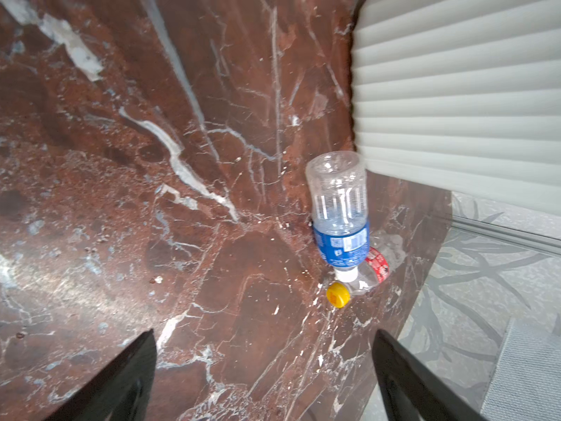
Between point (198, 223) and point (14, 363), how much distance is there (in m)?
0.143

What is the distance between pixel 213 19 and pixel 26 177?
15.8 centimetres

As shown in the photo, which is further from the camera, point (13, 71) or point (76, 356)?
point (76, 356)

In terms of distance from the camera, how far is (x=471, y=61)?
20.0cm

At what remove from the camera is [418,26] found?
21.9 cm

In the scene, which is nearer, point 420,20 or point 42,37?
point 42,37

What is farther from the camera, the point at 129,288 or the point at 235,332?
the point at 235,332

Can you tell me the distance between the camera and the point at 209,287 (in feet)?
0.748

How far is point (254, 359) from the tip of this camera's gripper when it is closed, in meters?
0.244

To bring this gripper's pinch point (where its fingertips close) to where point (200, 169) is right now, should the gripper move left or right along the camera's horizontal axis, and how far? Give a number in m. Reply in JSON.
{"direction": "left", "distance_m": 0.060}

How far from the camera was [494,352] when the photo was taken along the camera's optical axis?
674 mm

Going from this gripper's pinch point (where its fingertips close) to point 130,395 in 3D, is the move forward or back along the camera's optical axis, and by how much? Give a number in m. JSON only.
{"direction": "back", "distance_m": 0.017}

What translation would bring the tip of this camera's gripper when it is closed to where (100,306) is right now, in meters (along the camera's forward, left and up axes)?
(0.071, 0.126, -0.016)

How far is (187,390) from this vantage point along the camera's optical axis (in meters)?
0.239

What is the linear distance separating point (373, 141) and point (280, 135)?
123 millimetres

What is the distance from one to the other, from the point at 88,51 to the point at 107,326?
0.177 metres

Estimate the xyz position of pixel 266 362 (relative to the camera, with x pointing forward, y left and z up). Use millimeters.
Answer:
(319, 21, -192)

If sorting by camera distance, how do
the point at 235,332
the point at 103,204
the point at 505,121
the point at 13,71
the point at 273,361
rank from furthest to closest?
the point at 273,361 > the point at 235,332 > the point at 505,121 > the point at 103,204 > the point at 13,71

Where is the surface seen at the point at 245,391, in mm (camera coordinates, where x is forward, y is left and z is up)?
(303, 47, -220)

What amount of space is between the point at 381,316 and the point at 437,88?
1.674ft

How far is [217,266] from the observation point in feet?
0.751

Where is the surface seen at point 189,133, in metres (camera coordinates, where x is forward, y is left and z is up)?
(0.181, 0.072, 0.057)

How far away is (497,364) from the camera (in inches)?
22.96

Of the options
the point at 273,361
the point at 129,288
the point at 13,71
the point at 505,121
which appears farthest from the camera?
the point at 273,361

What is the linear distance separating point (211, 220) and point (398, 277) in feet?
1.783

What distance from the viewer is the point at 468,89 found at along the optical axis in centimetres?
20.8

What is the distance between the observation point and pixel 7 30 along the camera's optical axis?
0.108m
